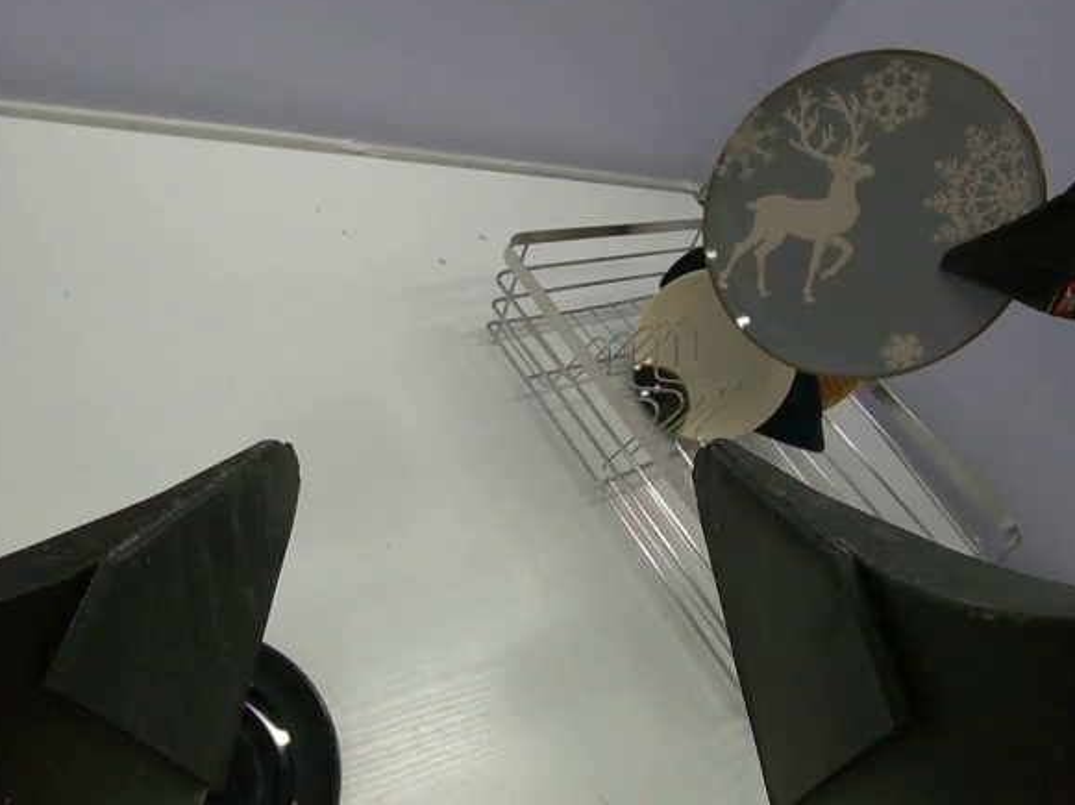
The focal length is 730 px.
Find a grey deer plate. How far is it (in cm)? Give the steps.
Location: (887, 156)
Opposite edges: (814, 372), (926, 52)
Span in the image = √((926 − 814)² + (372 − 52)²) = 339 px
Real span ≈ 20.8 cm
Distance = focal length × real span / span in the image = 730 × 20.8 / 339 = 44.8 cm
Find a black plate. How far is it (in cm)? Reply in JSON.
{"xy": [287, 744], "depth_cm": 36.3}
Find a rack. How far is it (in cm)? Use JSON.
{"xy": [576, 285], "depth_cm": 74.6}
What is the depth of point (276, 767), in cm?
35.6
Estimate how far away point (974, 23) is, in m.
0.777
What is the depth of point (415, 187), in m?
0.752
